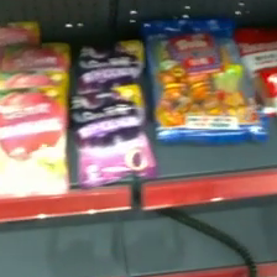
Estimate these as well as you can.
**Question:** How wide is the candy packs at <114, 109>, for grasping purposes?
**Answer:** 11.4cm

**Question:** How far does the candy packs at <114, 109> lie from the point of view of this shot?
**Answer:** 63.5cm

